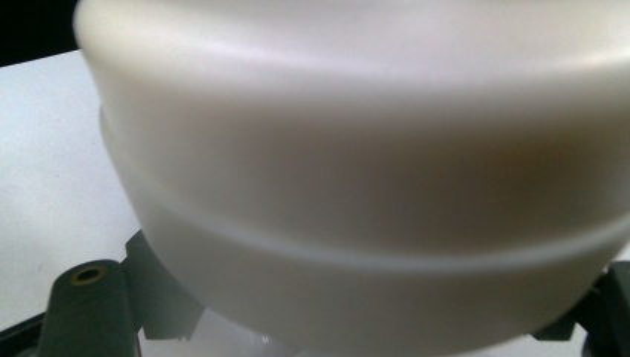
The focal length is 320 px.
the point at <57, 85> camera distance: 28 centimeters.
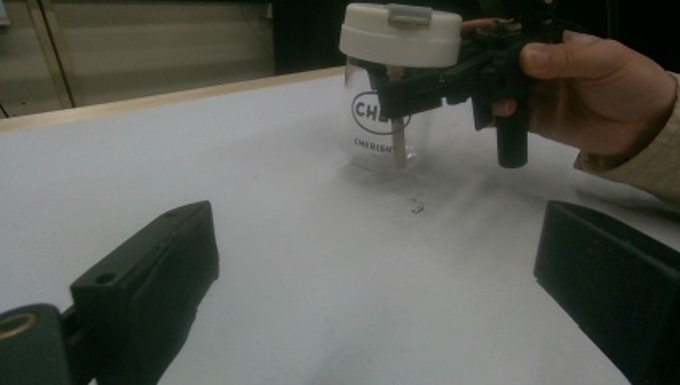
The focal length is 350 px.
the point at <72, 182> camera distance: 26 centimeters.
